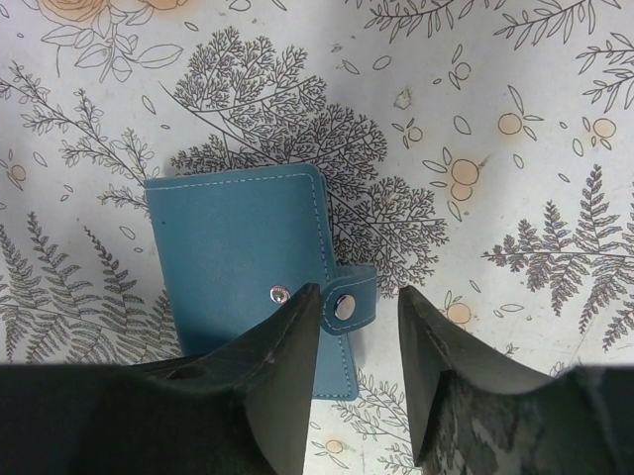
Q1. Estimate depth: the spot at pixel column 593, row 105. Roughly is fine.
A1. Its depth is about 15 cm.

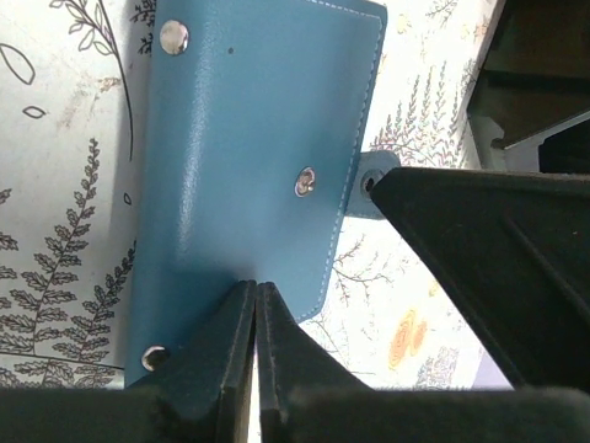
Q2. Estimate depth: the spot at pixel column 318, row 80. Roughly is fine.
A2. Its depth is about 14 cm.

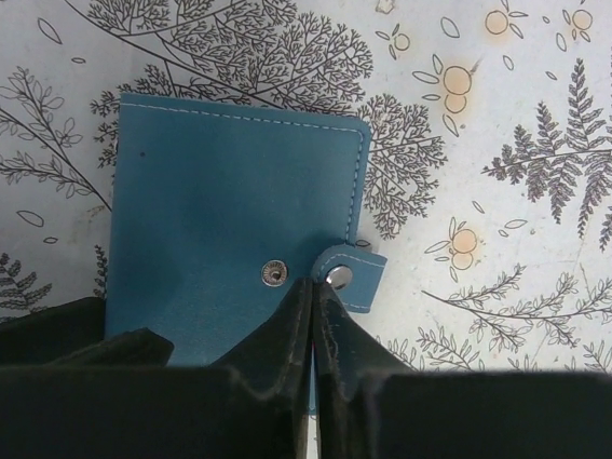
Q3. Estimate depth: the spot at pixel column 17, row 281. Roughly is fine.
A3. Its depth is about 16 cm.

